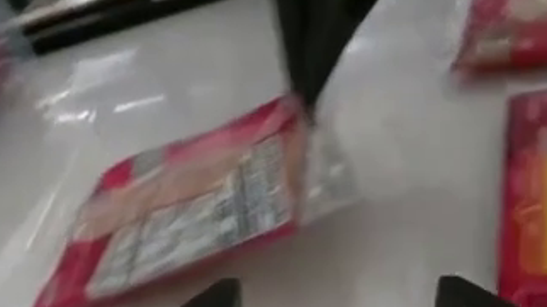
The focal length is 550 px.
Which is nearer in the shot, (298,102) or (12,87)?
(298,102)

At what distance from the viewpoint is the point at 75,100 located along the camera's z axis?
46.7cm

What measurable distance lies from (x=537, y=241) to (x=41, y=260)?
0.825 feet

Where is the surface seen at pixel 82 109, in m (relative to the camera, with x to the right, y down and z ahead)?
(-0.151, -0.034, 0.449)

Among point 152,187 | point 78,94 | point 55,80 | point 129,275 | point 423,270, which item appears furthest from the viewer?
point 55,80

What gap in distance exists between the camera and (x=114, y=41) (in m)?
0.554

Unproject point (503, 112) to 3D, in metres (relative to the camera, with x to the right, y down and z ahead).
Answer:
(0.113, -0.020, 0.269)

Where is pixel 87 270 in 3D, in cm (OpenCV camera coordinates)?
(-8.8, 5.6, 25.8)

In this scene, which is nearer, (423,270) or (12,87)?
(423,270)

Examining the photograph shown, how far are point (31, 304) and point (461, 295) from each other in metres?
0.248

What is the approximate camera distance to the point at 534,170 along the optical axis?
213 millimetres

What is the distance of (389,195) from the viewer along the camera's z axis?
251 mm

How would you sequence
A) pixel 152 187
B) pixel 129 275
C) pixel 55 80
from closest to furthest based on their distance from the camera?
pixel 129 275 → pixel 152 187 → pixel 55 80

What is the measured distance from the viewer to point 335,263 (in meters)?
0.229

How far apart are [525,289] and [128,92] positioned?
0.350 m

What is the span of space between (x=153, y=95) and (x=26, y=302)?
19.2cm

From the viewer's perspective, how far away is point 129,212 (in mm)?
272

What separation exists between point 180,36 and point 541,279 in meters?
0.398

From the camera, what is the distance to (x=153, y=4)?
21.62 inches

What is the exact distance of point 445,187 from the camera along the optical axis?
0.242 meters

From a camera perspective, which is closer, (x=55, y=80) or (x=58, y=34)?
(x=55, y=80)

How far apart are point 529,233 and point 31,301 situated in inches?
9.33

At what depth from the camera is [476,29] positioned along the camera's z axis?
320mm
